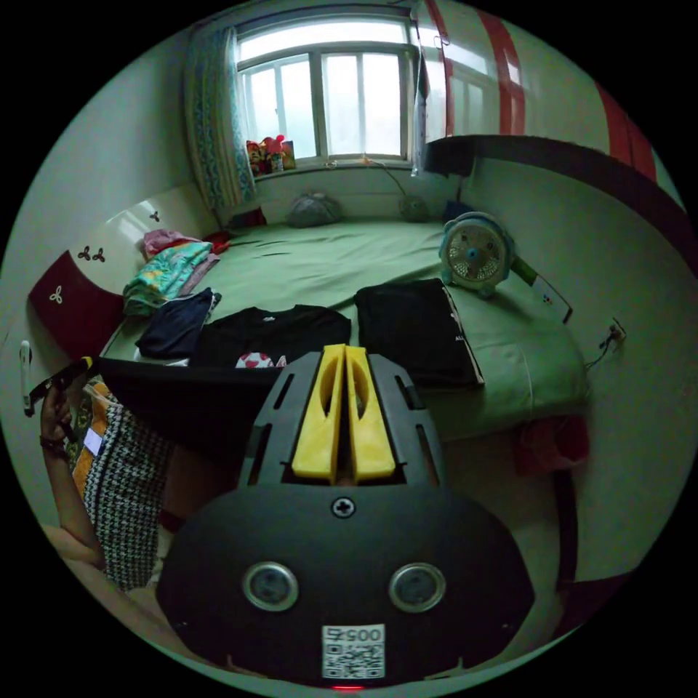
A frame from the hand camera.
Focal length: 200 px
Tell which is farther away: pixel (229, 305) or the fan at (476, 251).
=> pixel (229, 305)
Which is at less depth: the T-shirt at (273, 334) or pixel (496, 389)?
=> pixel (496, 389)
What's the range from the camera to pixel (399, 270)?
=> 32.5 inches
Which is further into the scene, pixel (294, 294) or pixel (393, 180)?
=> pixel (393, 180)
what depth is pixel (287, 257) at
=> 39.4 inches
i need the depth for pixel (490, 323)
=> 23.4 inches
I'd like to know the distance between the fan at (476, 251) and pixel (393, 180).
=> 48.5 inches
